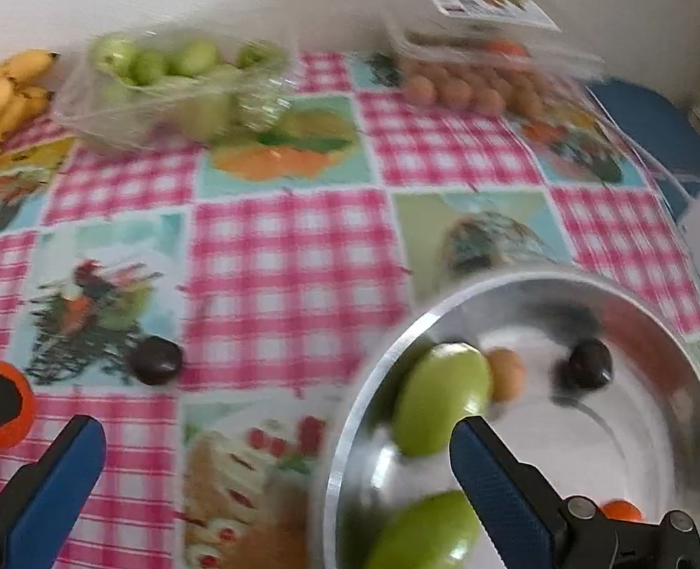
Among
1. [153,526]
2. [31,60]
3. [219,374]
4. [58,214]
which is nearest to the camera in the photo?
[153,526]

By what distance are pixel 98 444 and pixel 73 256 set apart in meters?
0.194

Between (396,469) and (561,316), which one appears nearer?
(396,469)

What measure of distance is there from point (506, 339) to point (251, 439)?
0.466 feet

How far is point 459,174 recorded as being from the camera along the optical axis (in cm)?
28.0

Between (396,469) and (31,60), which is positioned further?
(31,60)

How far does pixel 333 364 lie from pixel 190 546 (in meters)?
0.116

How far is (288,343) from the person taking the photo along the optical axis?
0.703ft

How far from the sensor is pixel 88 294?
0.222m

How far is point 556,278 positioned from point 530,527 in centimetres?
16.3

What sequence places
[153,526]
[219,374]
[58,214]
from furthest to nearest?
[58,214]
[219,374]
[153,526]

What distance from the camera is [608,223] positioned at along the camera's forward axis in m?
0.270

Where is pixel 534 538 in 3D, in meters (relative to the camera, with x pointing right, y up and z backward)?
(0.040, -0.049, -0.067)

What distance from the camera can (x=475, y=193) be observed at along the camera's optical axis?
27.3cm

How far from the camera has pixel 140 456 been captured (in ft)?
0.578

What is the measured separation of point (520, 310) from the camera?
21.2cm

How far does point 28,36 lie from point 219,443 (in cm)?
44.1

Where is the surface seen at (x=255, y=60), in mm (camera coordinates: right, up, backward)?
(-71, 187, -305)

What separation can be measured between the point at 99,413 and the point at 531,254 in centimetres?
27.2

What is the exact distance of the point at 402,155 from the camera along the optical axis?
28.6cm

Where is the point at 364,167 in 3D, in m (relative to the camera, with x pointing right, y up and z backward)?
(0.011, 0.080, -0.278)

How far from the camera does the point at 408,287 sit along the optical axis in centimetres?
23.5

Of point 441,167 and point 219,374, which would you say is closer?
point 219,374
